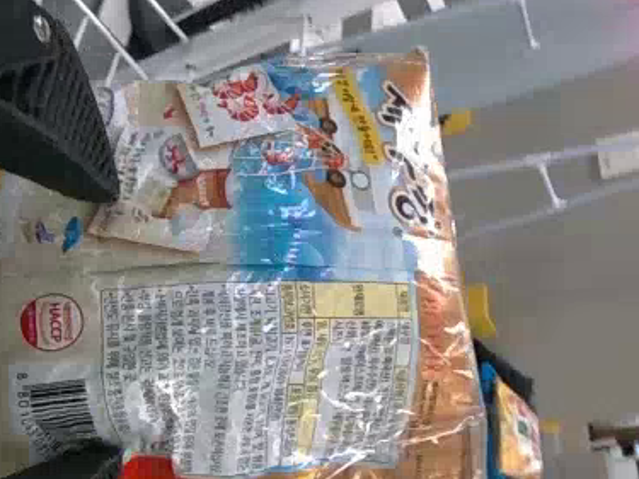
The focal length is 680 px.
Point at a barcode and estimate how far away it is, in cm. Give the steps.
Pixel: (58, 409)
Endpoints: (53, 382), (66, 440)
Size in pixels = sqrt((66 - 53)^2 + (440 - 382)^2) = 59 px
Actual size: about 1.4 cm
Depth = focal length * actual size / size in pixels = 680 * 1.4 / 59 = 16.1 cm
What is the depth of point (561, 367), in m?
1.759
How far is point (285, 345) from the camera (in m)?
0.154
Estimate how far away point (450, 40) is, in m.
1.997
